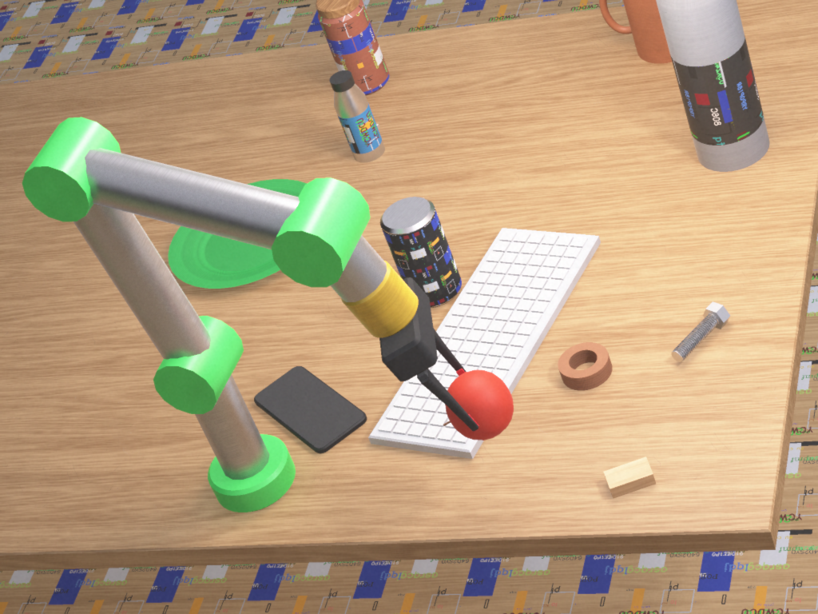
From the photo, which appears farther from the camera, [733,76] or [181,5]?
[181,5]

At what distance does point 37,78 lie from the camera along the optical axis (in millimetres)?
4510

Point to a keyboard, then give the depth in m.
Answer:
[490, 331], 2.357 m

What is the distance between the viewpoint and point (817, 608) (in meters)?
2.77

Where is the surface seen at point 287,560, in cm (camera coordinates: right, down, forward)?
(-13.1, 27.3, 223.0)

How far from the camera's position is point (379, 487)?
2.24 m

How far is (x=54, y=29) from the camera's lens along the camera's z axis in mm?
4657

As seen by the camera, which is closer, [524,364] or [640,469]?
[640,469]

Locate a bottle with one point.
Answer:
[356, 118]

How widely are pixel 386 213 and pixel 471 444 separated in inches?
12.81

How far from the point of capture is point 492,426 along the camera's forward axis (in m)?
2.07

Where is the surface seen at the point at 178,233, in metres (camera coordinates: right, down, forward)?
(-0.299, -0.095, 2.694)

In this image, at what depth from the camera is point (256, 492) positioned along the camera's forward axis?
7.374 feet

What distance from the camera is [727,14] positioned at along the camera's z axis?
7.704 ft

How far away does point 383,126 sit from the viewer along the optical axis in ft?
9.08

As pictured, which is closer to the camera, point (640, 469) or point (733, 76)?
point (640, 469)

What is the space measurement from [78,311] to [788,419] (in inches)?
38.10

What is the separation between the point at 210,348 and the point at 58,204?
0.24 metres

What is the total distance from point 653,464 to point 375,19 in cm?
228.4
